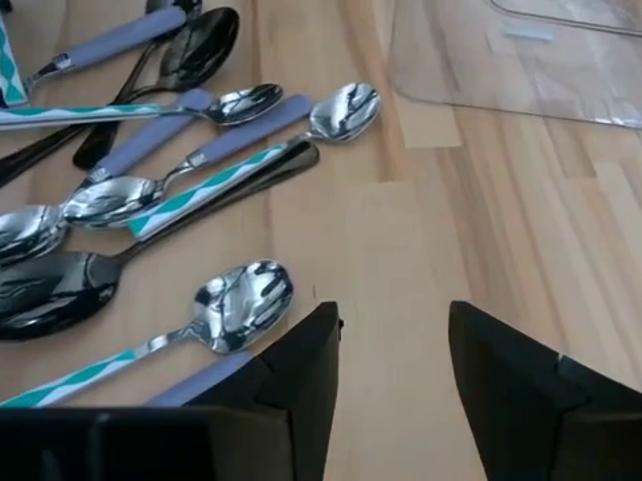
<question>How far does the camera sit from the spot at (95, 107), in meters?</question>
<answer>0.282 m</answer>
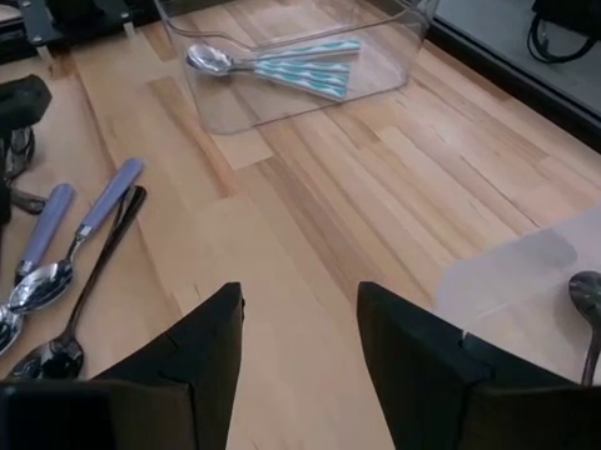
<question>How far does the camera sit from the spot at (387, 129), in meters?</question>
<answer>0.403 m</answer>
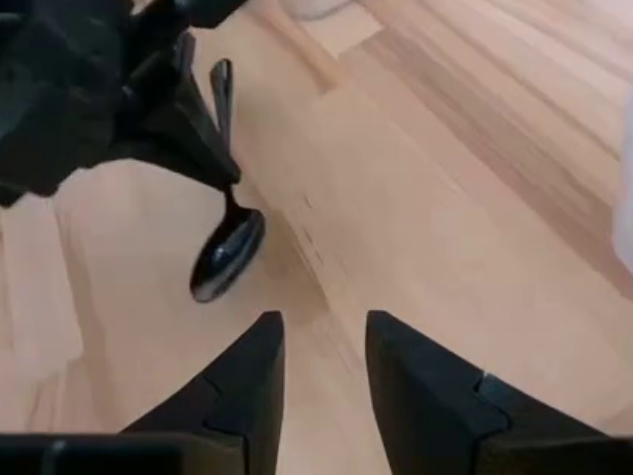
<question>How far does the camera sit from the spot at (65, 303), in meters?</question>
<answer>0.313 m</answer>
